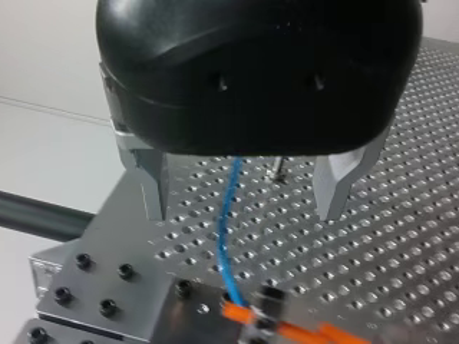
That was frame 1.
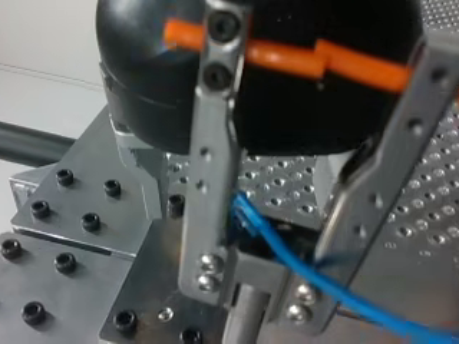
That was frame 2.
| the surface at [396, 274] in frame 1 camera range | 338 millimetres |
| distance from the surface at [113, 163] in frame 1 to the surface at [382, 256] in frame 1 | 1279 millimetres |
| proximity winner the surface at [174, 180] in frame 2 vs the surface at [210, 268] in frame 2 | The surface at [210, 268] in frame 2 |
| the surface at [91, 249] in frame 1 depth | 308 millimetres |
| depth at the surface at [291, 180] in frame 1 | 415 millimetres |
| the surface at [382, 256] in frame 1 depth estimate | 350 millimetres |
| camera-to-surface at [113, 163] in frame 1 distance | 1513 millimetres |
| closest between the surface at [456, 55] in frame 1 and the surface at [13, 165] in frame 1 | The surface at [456, 55] in frame 1 |
